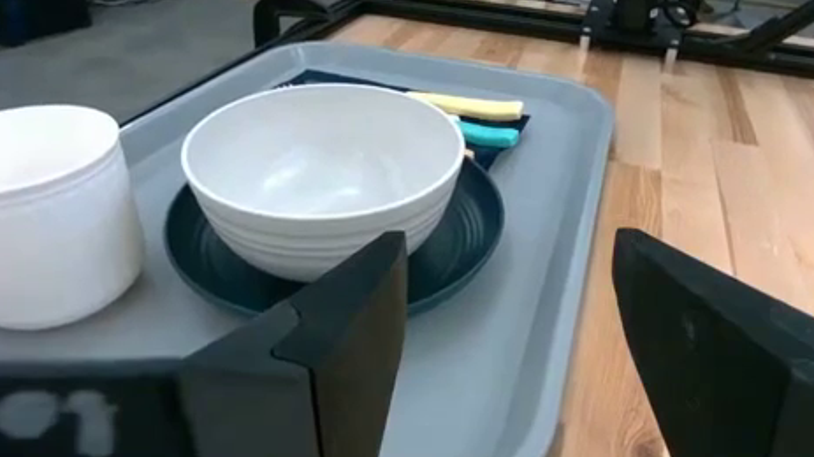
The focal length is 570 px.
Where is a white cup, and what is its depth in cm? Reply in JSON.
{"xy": [13, 178], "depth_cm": 25.4}
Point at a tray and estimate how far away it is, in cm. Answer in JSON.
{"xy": [486, 355], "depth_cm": 29.0}
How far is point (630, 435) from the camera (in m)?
0.258
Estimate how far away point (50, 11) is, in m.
2.955
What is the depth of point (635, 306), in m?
0.095
